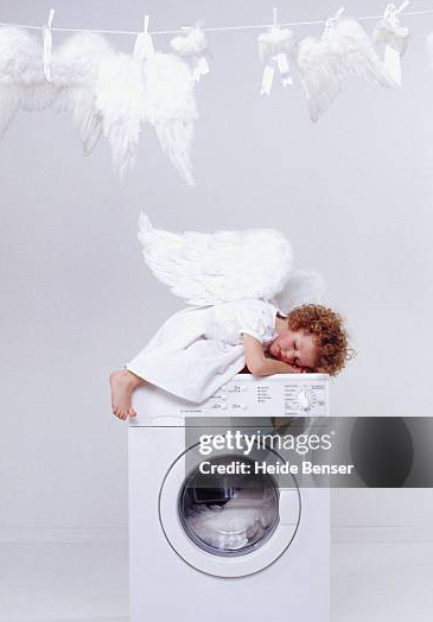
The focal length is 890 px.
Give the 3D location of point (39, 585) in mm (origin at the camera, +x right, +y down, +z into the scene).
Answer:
(-638, 991, 3186)

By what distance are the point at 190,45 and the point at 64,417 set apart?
1772 mm

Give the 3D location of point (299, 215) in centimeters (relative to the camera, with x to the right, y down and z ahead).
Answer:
(35, -41, 378)

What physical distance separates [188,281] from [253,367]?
16.8 inches

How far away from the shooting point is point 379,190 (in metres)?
3.77

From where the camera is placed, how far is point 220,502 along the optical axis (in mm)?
2531

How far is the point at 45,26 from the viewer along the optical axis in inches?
111

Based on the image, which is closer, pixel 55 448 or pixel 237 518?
pixel 237 518

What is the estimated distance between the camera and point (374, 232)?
378 cm

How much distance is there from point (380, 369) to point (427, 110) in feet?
3.68

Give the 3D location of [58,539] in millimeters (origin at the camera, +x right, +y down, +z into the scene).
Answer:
(-687, 994, 3845)

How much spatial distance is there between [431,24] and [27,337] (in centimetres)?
220

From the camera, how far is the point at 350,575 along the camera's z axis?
3313mm

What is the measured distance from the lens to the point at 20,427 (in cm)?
386

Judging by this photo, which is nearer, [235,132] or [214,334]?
[214,334]

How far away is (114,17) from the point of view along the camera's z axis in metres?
3.86

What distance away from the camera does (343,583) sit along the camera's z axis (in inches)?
126

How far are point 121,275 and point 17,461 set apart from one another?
93 centimetres

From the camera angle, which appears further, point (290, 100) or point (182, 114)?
point (290, 100)

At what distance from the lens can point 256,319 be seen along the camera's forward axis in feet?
8.27

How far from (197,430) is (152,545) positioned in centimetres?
34
